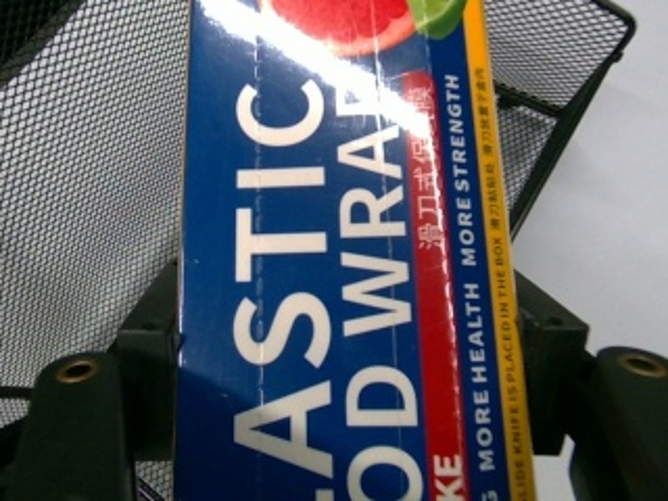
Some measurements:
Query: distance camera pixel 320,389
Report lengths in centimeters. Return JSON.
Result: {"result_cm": 7.3}
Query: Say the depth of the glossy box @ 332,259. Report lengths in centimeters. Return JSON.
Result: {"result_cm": 7.7}
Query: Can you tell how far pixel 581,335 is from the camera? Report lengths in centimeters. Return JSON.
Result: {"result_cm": 7.8}
